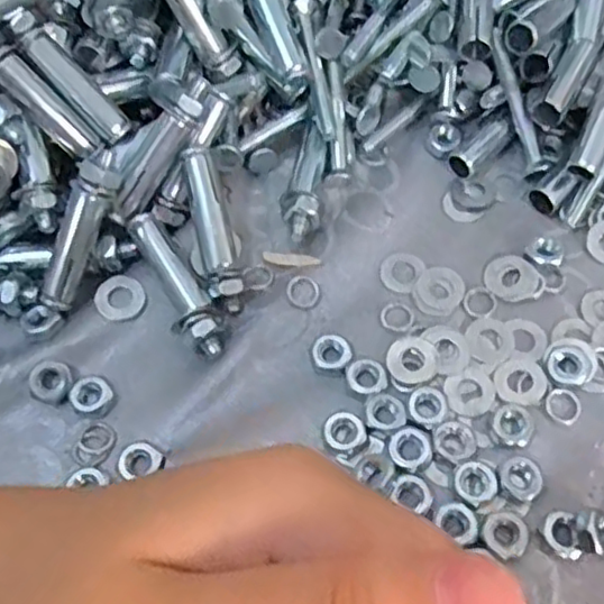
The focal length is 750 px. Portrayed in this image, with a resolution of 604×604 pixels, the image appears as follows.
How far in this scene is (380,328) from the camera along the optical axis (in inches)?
9.96

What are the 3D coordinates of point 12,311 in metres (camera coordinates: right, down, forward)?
(-0.098, 0.003, 0.254)

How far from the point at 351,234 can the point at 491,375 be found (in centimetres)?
7.1

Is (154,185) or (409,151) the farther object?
(409,151)

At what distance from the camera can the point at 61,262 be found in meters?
0.25

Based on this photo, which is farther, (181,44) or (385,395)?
(181,44)

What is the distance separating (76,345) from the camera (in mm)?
251

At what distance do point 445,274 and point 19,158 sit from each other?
150 millimetres

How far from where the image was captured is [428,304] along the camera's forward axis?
0.26 m

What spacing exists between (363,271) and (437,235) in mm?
31

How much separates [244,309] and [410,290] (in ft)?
0.19

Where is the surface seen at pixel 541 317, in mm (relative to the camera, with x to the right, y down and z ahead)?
(82, 5, 253)

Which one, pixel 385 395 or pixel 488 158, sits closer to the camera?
pixel 385 395

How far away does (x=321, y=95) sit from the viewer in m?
0.27

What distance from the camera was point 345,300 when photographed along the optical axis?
0.26 m

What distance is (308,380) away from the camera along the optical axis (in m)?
0.25

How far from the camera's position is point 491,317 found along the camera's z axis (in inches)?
9.99

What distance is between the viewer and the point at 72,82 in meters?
0.26

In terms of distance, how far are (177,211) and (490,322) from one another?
0.12 metres

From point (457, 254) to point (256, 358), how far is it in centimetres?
8.1

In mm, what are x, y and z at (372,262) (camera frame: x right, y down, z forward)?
(25, -14, 264)
